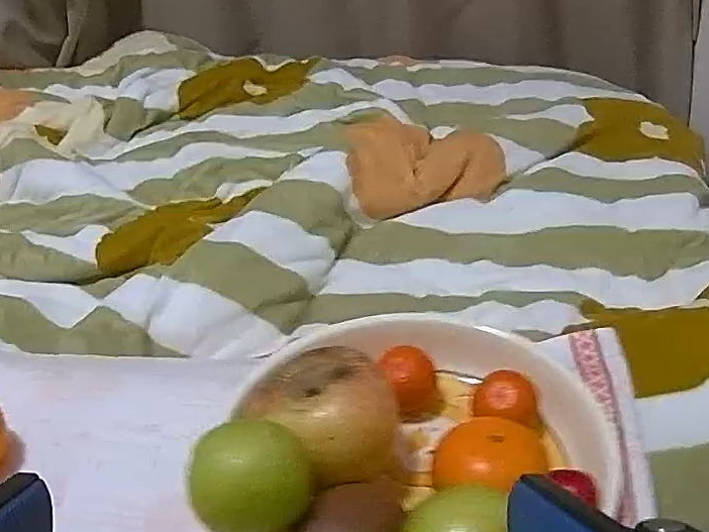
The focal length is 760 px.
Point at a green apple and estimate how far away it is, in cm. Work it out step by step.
Position in the image: (249, 477)
Edges: (187, 481), (312, 481)
Size in the image = 312 - 187 = 125 px
Physical size: about 5.2 cm
Distance = focal length * physical size / size in the image = 760 * 5.2 / 125 = 31.6 cm
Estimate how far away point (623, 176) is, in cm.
91.6
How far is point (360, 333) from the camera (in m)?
0.429
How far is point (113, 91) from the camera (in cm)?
124.3
